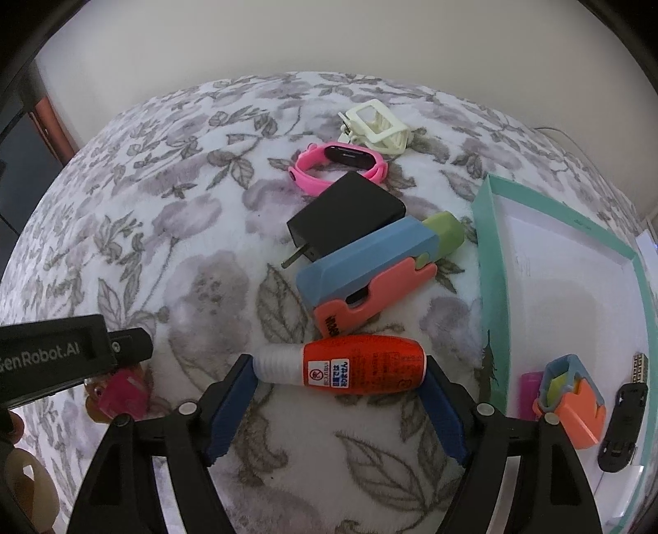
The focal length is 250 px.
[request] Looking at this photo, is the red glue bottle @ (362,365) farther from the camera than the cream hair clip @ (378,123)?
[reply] No.
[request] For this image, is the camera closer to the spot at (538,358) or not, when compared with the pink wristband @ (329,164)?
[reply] Yes.
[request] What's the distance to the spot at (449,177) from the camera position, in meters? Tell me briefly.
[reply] The camera is separated from the spot at (449,177) by 0.172 meters.
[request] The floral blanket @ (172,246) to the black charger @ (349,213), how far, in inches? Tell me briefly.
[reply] Going straight from the floral blanket @ (172,246) to the black charger @ (349,213) covers 5.0 inches.
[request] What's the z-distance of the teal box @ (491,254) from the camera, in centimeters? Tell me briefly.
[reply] The z-distance from the camera to the teal box @ (491,254) is 12.1 centimeters.
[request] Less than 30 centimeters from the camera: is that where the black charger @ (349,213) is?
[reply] Yes.
